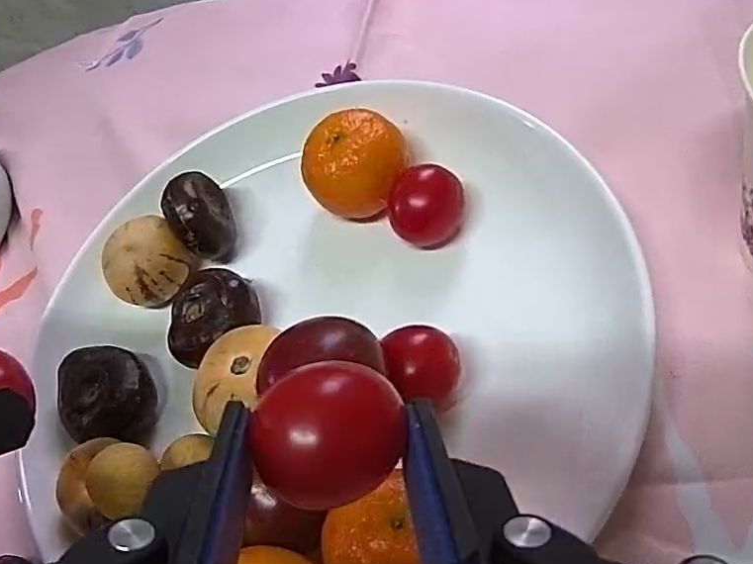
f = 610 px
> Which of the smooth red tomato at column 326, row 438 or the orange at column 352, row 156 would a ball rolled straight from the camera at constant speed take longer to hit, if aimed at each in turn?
the orange
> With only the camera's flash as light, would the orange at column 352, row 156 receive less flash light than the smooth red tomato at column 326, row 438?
yes
